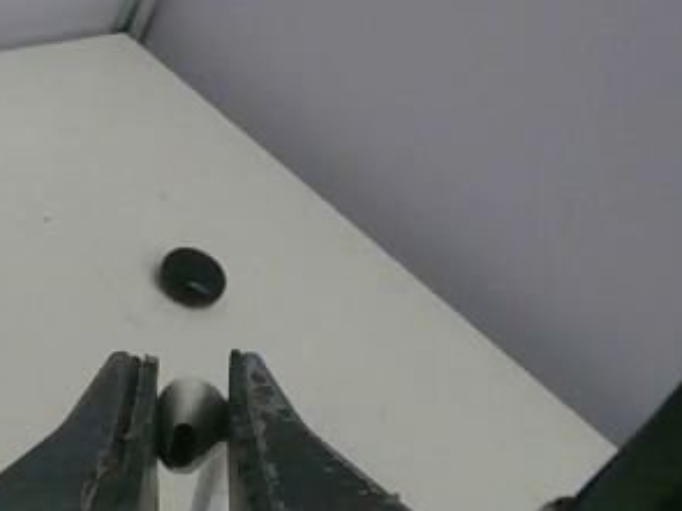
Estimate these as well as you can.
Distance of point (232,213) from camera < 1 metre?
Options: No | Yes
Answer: Yes
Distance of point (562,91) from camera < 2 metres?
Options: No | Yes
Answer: Yes
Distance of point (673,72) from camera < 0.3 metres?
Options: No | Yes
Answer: No
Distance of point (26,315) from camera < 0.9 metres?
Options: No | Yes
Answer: Yes
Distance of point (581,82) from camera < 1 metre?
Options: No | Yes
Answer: Yes
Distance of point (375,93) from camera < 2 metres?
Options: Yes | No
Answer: Yes
